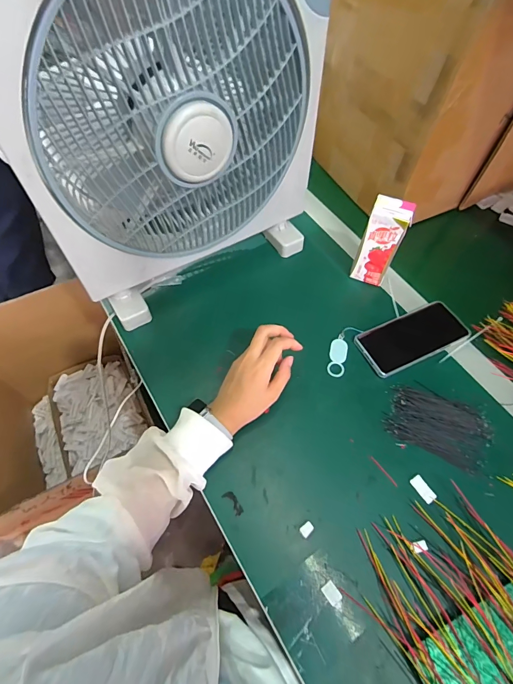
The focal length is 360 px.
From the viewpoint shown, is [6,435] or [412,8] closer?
[412,8]

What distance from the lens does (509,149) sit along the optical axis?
0.592 metres

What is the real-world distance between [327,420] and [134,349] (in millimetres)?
292

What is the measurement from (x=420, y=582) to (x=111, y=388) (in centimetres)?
95.8

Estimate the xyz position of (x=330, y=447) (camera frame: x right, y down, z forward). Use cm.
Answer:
(9.4, 13.5, 46.7)

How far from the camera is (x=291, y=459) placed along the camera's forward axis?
45.9cm

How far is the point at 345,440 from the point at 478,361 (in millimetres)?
241

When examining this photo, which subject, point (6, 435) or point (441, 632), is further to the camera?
point (6, 435)

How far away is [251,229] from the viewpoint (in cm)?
57.0

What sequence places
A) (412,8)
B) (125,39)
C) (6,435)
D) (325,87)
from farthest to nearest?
(6,435), (325,87), (412,8), (125,39)

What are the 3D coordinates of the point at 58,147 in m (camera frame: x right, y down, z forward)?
(-0.190, -0.187, 0.350)

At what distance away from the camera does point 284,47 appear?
393 mm

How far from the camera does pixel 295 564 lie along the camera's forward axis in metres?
0.396

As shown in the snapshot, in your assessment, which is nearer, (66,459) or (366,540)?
(366,540)

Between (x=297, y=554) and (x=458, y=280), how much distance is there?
2.151 ft

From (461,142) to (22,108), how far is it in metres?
0.568

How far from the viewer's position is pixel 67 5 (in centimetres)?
28.4

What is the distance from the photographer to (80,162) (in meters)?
0.369

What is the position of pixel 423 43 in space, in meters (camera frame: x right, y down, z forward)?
(0.212, -0.380, 0.464)

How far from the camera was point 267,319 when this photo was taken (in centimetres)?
58.0

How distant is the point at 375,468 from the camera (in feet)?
1.477

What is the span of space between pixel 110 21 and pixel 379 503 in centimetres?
54.3

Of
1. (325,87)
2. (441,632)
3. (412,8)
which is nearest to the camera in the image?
(441,632)
